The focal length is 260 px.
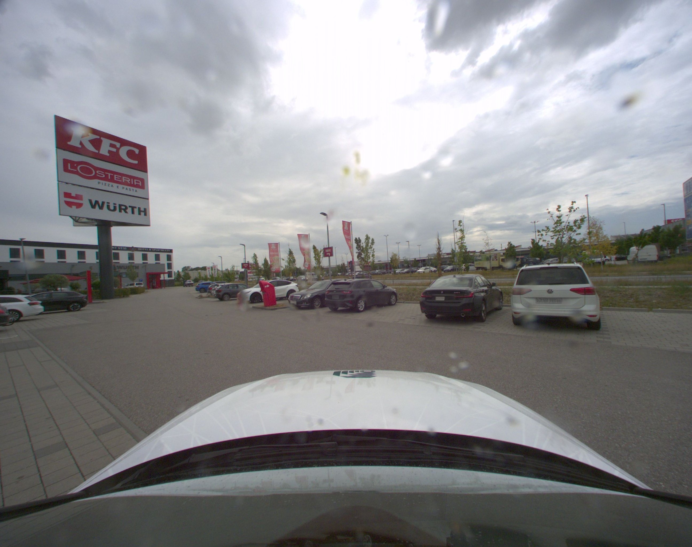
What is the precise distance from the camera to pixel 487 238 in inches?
1641

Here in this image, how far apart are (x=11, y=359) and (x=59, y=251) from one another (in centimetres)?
10237

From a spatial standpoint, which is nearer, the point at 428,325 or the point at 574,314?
the point at 574,314

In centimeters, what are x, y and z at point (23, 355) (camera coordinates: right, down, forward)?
(-809, 202, 640)

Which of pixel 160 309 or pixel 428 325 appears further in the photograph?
pixel 160 309

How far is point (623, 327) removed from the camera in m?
6.27

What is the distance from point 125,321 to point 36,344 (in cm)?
455

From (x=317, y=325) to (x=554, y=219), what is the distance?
1280 cm

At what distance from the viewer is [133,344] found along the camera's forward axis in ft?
22.9

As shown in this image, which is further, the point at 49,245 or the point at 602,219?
the point at 49,245

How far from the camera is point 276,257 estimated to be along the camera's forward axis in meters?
35.1

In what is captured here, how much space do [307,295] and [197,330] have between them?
5422mm

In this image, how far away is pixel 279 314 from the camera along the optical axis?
12000mm

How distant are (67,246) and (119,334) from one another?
101m

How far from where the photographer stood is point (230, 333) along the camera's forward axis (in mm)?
7748

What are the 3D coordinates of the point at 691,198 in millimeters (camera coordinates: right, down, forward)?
(19918, -4226, 15142)

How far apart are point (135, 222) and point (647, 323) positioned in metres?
44.2

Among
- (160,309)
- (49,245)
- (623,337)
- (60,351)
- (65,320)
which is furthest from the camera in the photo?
(49,245)

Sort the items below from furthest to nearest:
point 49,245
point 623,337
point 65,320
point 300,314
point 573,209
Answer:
point 49,245, point 65,320, point 573,209, point 300,314, point 623,337

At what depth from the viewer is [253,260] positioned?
138 ft

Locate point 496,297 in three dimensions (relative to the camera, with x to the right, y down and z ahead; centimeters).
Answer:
(530, 91, 941)

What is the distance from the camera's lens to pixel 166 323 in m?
10.7

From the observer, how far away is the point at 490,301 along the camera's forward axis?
8.55 metres
